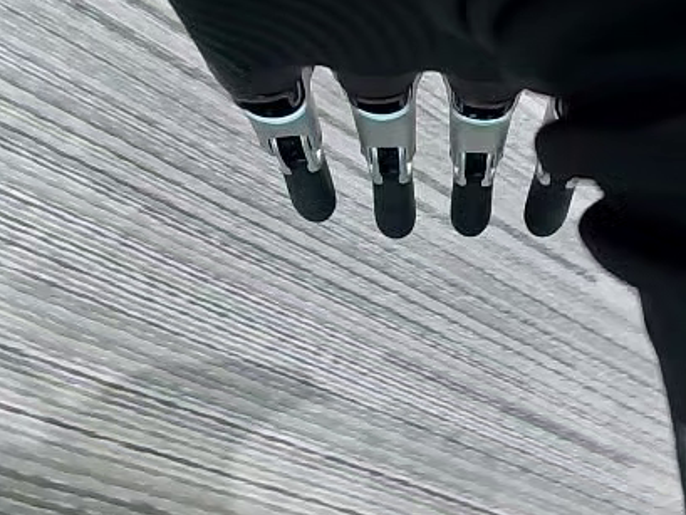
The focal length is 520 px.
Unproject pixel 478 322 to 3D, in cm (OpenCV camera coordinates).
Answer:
(10.7, 5.1, 40.3)

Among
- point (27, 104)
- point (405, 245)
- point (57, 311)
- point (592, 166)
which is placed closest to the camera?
point (592, 166)

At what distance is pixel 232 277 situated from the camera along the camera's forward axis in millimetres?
335

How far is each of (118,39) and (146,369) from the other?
0.233m

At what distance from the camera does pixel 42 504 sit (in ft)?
0.772

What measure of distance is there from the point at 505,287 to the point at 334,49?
381mm

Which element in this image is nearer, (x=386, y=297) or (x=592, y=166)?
(x=592, y=166)

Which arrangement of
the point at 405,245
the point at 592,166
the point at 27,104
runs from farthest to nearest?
1. the point at 405,245
2. the point at 27,104
3. the point at 592,166

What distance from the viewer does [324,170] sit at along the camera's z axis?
0.163m

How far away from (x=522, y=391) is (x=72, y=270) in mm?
304

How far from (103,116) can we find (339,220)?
155 mm

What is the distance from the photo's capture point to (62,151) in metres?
0.335

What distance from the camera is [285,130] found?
0.461ft

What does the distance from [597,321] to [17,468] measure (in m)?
0.448

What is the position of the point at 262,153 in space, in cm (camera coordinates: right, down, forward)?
(-5.5, -7.1, 40.0)

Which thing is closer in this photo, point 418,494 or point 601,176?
point 601,176

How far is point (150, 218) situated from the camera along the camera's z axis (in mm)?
334

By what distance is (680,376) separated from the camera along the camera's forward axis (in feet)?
0.194

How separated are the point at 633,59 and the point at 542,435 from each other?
1.228 ft

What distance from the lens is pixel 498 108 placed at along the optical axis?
139 mm

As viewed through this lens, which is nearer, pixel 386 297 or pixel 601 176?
pixel 601 176

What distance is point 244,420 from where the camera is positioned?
0.945ft

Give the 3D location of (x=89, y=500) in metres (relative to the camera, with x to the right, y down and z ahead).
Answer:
(-0.112, 0.109, 0.242)
